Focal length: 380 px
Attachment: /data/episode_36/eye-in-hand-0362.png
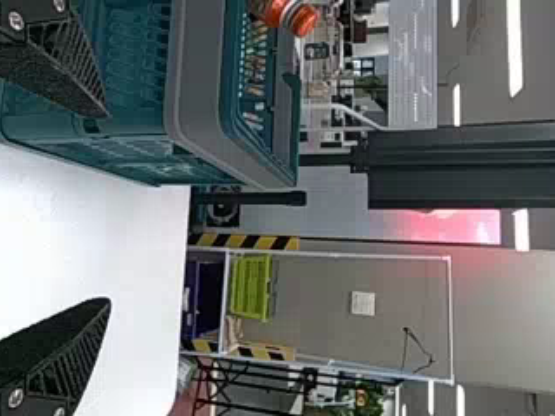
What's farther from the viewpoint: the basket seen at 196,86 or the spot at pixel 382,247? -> The spot at pixel 382,247
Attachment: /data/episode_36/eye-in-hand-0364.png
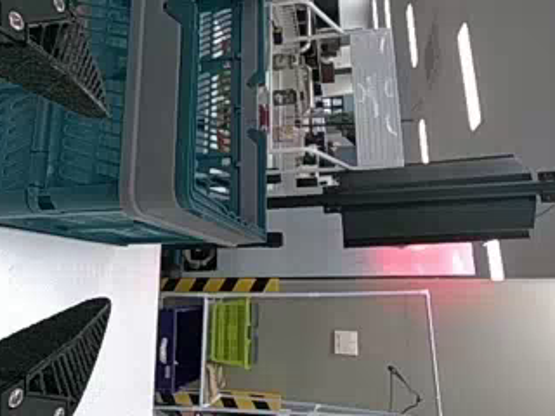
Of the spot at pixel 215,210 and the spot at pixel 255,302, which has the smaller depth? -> The spot at pixel 215,210
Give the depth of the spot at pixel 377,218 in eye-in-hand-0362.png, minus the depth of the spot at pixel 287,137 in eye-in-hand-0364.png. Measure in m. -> 0.65 m
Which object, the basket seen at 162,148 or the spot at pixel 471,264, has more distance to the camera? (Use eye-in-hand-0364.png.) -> The spot at pixel 471,264
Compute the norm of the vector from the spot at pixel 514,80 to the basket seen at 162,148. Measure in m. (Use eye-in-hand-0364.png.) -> 3.96 m
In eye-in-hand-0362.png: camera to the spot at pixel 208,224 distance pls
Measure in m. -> 2.44 m
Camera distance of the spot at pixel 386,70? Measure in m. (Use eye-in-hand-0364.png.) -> 1.77 m
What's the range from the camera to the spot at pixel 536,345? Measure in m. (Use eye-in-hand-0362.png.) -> 1.93 m
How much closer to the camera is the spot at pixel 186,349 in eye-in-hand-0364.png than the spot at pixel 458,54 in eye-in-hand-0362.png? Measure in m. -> 3.75 m
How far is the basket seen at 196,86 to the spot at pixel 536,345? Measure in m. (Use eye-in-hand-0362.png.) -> 2.26 m
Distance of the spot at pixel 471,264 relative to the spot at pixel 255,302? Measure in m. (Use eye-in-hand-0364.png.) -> 1.20 m
